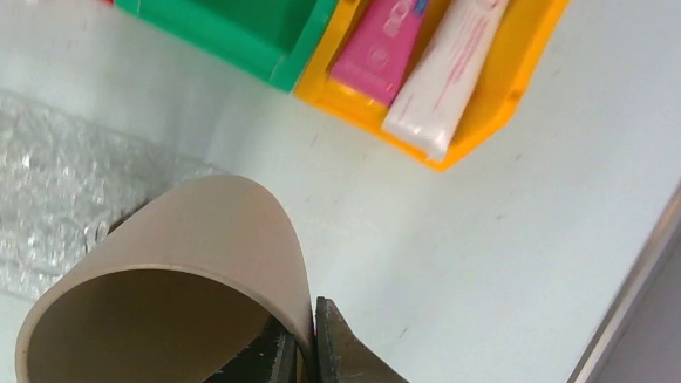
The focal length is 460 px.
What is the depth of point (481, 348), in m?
0.401
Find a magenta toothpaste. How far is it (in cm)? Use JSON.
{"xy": [390, 22], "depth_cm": 28.2}
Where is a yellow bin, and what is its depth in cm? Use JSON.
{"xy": [517, 79], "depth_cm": 26.8}
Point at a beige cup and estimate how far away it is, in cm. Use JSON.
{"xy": [167, 267], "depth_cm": 9.8}
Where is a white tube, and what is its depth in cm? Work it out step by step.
Position in the image: (457, 55)
Edges: (429, 44), (482, 67)
Size in pixels = sqrt((482 - 429)**2 + (67 - 44)**2) = 58 px
True size ~ 3.8 cm
Distance = focal length * true size / size in pixels = 460 * 3.8 / 58 = 30.1 cm
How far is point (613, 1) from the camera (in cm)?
33.7
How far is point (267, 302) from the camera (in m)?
0.105
